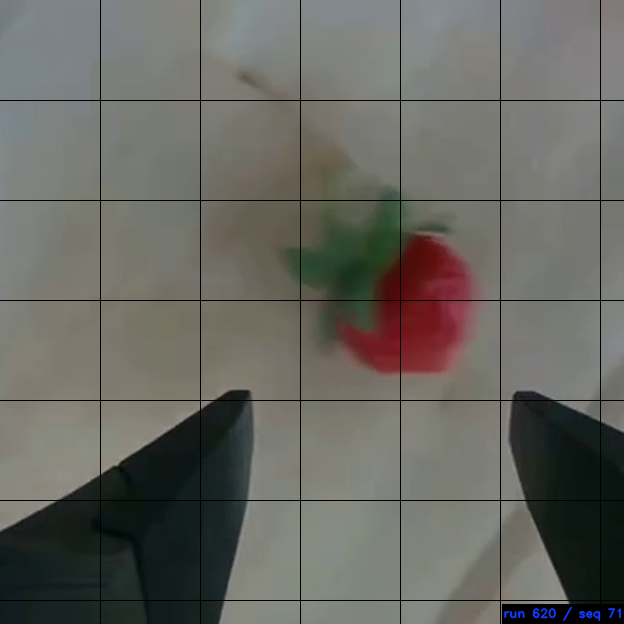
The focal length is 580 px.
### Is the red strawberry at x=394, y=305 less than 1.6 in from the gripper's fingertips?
yep

